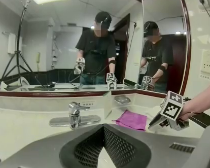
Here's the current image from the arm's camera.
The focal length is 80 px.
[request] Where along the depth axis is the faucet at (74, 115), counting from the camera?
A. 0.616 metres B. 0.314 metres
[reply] B. 0.314 metres
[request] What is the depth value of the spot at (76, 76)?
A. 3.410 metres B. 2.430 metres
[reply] B. 2.430 metres
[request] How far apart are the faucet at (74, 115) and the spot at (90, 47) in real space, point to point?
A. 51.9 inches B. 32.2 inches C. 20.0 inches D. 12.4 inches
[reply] B. 32.2 inches
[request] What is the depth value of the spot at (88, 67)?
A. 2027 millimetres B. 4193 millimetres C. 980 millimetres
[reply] C. 980 millimetres
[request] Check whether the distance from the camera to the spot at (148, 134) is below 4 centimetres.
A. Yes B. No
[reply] B. No
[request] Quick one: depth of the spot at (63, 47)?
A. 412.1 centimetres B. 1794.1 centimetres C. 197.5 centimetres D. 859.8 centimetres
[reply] C. 197.5 centimetres
